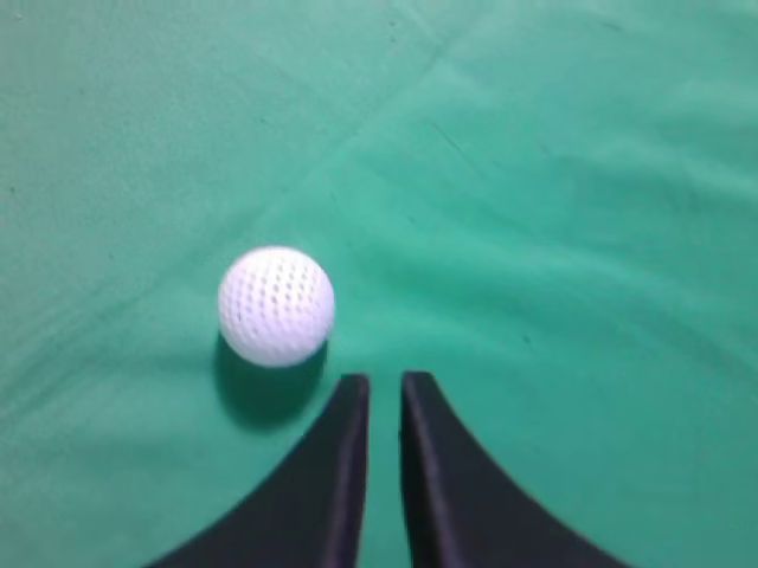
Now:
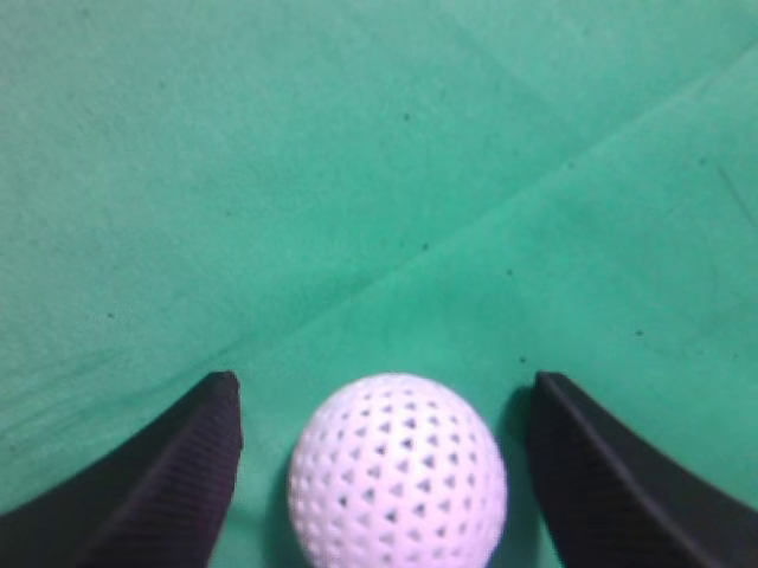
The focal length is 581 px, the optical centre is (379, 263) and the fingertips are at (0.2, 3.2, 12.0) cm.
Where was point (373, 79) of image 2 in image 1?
[241, 104]
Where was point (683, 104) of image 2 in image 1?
[407, 93]
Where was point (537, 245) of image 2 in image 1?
[346, 180]
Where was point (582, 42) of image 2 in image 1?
[347, 68]
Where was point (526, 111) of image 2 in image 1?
[325, 109]
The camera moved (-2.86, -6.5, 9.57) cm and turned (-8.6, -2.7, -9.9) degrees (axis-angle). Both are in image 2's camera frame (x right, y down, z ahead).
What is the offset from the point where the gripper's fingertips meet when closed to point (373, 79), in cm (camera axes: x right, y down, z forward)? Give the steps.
Same point in image 1: (241, 104)
Lens distortion: small
Corrected for the turn = (241, 104) rotated by (8.6, 2.7, 9.9) degrees = (301, -13)
Shift in y = -13 - 79 = -92 px
Pixels from centre = -13 - 263 = -276 px
Depth = (focal length * move down - pixels from centre * move ahead) / shift = (581 * (-6.5) - (-276) * 9.57) / (-92) = (-3776.5 - (-2641.32)) / (-92) = -1135.18 / (-92) = 12.3 cm
Right of the camera = (x - centre x) * depth / focal length = (373 - 379) * 12.3 / 581 = -0.1 cm
Down from the camera = (y - centre y) * depth / focal length = (79 - 263) * 12.3 / 581 = -3.9 cm
From the fingertips = (right, down, depth) - fingertips = (-0.1, -3.9, 12.3) - (0.2, 3.2, 12.0) = (-0.3, -7.1, 0.3) cm
Between the fingers? no
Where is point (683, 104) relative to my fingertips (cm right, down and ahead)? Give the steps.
Same point in image 1: (407, 93)
Lens distortion: small
Corrected for the turn = (407, 93) rotated by (8.6, 2.7, 9.9) degrees = (475, 3)
Shift in x = 475 - 683 = -208 px
Pixels from centre = 475 - 379 = 96 px
Depth = (focal length * move right - pixels from centre * move ahead) / shift = (581 * (-2.86) - 96 * 9.57) / (-208) = (-1661.66 - 918.72) / (-208) = -2580.38 / (-208) = 12.4 cm
Right of the camera = (x - centre x) * depth / focal length = (683 - 379) * 12.4 / 581 = 6.5 cm
Down from the camera = (y - centre y) * depth / focal length = (104 - 263) * 12.4 / 581 = -3.4 cm
From the fingertips = (right, down, depth) - fingertips = (6.5, -3.4, 12.4) - (0.2, 3.2, 12.0) = (6.3, -6.6, 0.4) cm
Between the fingers? no
